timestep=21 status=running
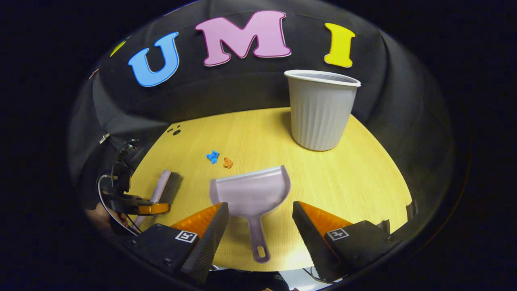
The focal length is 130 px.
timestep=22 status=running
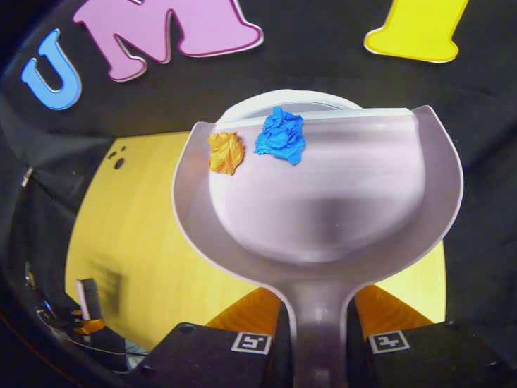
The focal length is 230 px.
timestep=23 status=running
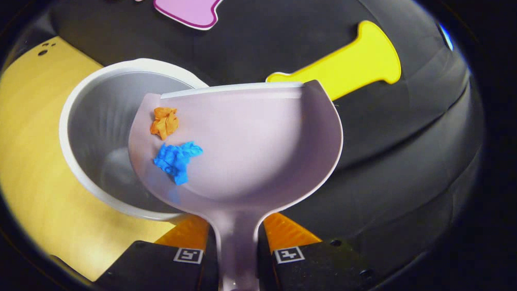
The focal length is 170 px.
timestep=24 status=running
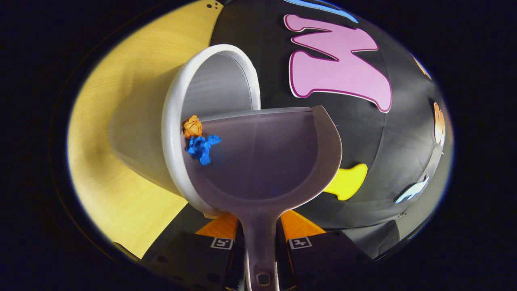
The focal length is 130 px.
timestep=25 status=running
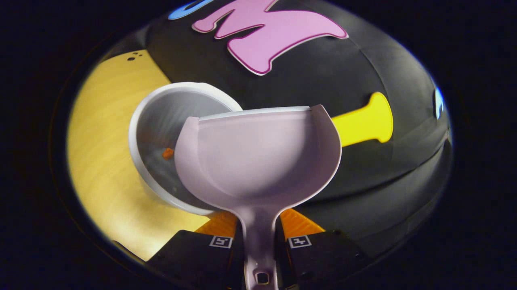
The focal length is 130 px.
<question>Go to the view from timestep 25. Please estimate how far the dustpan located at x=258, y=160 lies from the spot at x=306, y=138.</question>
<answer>They're about 7.2 cm apart.</answer>
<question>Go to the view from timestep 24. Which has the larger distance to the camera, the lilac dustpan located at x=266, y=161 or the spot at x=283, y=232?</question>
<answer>the lilac dustpan located at x=266, y=161</answer>
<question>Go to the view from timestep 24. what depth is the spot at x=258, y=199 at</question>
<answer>Roughly 13.9 cm.</answer>
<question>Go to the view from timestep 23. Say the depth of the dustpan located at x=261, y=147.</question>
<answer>Its depth is about 16.5 cm.</answer>
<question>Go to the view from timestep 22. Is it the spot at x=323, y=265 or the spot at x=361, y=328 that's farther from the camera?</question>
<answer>The more distant is the spot at x=323, y=265.</answer>
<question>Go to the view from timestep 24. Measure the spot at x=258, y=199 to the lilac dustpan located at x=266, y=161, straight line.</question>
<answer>My estimate is 5.4 cm.</answer>
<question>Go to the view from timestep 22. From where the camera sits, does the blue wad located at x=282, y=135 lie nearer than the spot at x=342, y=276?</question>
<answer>No.</answer>
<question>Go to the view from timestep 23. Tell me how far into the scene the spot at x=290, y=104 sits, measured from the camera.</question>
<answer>Its depth is about 17.8 cm.</answer>
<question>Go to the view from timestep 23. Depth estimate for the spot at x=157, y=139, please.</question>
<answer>Roughly 15.6 cm.</answer>
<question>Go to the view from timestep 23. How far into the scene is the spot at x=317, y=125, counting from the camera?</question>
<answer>Close to 16.7 cm.</answer>
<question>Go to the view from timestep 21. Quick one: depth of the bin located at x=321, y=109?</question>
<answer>Close to 26.8 cm.</answer>
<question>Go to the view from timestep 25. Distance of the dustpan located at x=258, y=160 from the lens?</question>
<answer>It's about 16.0 cm away.</answer>
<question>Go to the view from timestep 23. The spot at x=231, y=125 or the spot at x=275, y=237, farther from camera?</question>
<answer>The spot at x=231, y=125 sits farther back.</answer>
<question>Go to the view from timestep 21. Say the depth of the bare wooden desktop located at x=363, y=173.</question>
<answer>29.1 cm.</answer>
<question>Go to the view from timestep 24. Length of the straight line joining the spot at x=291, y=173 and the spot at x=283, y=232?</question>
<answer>About 8.4 cm, straight-line.</answer>
